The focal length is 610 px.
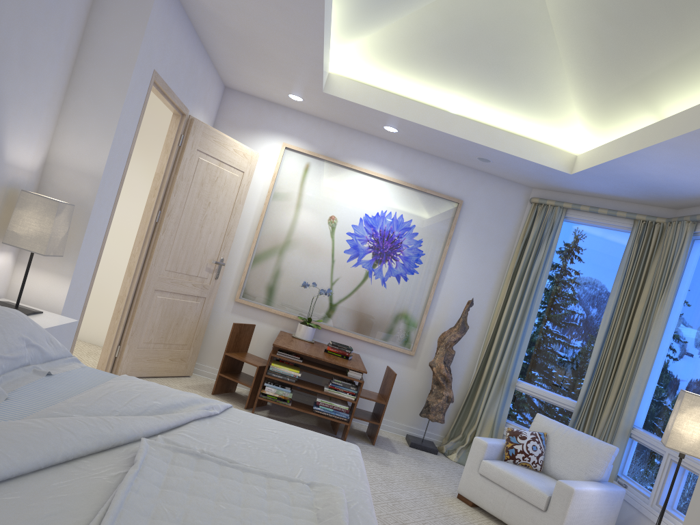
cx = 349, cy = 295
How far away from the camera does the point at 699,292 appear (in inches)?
167

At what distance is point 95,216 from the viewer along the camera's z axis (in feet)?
10.8

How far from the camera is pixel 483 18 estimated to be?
3988 millimetres

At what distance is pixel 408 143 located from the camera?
17.2 ft

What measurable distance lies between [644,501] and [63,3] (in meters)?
4.48

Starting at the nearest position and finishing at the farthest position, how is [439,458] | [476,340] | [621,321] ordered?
[621,321]
[439,458]
[476,340]

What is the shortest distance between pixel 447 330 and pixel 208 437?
3390mm

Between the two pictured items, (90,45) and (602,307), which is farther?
(602,307)

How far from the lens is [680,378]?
164 inches

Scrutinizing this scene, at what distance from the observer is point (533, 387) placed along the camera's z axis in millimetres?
5171

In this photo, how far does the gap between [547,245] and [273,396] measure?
265 cm

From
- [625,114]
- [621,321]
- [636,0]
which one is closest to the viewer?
[636,0]

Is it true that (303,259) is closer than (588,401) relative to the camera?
No

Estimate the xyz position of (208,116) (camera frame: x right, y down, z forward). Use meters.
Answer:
(-1.18, -1.49, 5.05)

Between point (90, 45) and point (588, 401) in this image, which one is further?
point (588, 401)

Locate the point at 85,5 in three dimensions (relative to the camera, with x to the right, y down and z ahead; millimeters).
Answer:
(-1362, -1494, 3119)

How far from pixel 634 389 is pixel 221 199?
349cm

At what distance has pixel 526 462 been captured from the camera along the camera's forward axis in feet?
13.6

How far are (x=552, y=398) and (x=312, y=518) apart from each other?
12.3 ft

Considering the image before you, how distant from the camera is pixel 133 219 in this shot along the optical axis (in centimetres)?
530

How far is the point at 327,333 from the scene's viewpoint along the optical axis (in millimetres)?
5442

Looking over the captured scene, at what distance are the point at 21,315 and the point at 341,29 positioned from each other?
8.97 feet

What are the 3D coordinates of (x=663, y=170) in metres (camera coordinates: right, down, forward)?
(2.01, -0.80, 3.89)
